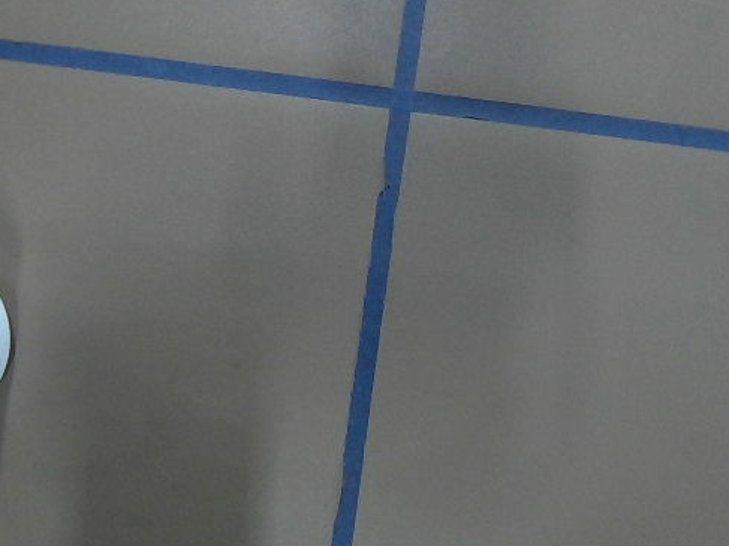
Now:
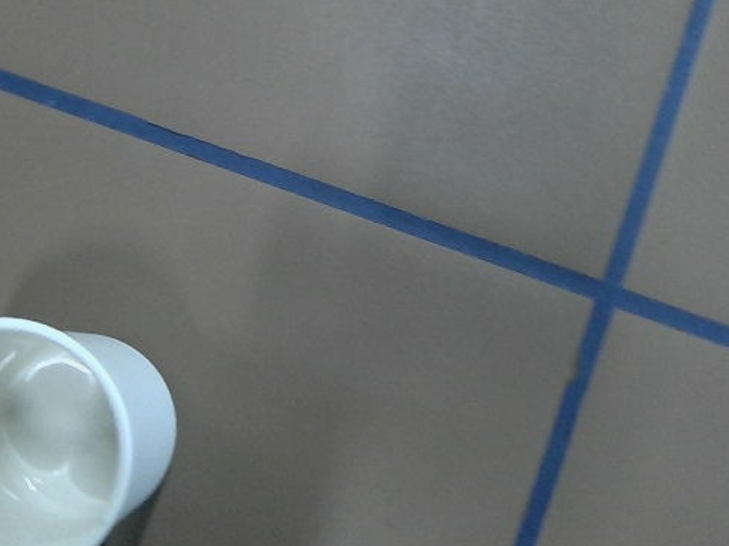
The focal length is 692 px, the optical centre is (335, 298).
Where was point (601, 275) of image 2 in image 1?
[392, 84]
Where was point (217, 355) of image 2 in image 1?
[36, 241]
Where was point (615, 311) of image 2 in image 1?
[412, 115]
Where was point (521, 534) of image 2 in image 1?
[364, 348]
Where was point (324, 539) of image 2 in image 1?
[178, 394]
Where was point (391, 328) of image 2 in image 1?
[199, 178]
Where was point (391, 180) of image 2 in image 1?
[168, 32]
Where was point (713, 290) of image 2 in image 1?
[502, 75]
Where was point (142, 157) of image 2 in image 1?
out of view
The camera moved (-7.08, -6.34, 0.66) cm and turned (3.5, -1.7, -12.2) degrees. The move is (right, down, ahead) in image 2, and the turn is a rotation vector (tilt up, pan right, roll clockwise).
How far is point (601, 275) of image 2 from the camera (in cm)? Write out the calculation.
In image 1: (392, 84)
Lens distortion: small
Without the rotation = (392, 84) rotated by (-3.5, 1.7, 12.2) degrees = (451, 147)
Shift in x = 451 − 601 = -150 px
Pixels from centre = 451 − 335 = 116 px
Depth = (focal length × move right − pixels from centre × move ahead) ÷ shift = (692 × (-7.08) − 116 × 0.66) ÷ (-150) = (-4899.36 − 76.56) ÷ (-150) = -4975.92 ÷ (-150) = 33.2 cm
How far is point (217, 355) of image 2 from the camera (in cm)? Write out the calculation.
In image 1: (36, 241)
Lens distortion: small
Without the rotation = (36, 241) rotated by (-3.5, 1.7, 12.2) degrees = (76, 225)
Shift in x = 76 − 217 = -141 px
Pixels from centre = 76 − 335 = -259 px
Depth = (focal length × move right − pixels from centre × move ahead) ÷ shift = (692 × (-7.08) − (-259) × 0.66) ÷ (-141) = (-4899.36 − (-170.94)) ÷ (-141) = -4728.42 ÷ (-141) = 33.5 cm
